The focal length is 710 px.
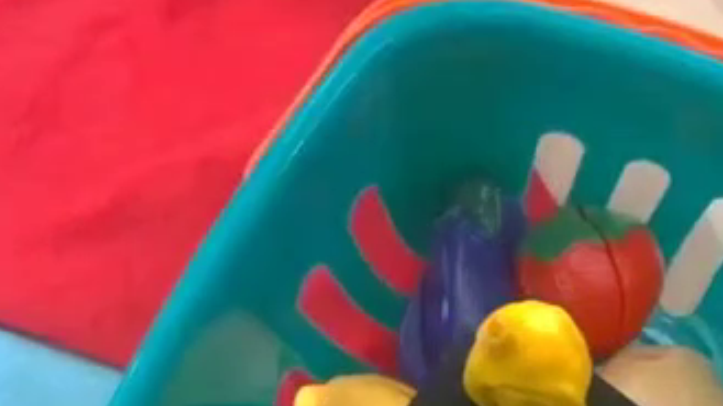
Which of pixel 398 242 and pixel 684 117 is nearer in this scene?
pixel 684 117

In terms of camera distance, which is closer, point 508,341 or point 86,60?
point 508,341

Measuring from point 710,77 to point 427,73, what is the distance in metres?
0.071

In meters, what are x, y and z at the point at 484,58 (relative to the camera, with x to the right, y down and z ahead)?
(0.033, -0.038, 0.189)

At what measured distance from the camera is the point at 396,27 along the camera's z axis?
18.1 centimetres

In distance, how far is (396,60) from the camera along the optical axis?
0.590ft

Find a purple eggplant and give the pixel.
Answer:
(447,292)

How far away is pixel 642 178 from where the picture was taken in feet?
0.674

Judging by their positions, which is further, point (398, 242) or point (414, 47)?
point (398, 242)

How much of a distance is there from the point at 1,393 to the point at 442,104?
17.7 centimetres

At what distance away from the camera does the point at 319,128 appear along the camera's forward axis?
0.547 ft

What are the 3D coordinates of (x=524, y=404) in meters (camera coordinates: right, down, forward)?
(0.018, 0.022, 0.076)

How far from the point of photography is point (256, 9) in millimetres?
295

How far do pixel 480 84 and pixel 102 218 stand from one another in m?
0.151

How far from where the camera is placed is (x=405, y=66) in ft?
0.598

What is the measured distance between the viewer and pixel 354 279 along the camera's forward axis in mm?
210

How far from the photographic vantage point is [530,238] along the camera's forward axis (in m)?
0.219
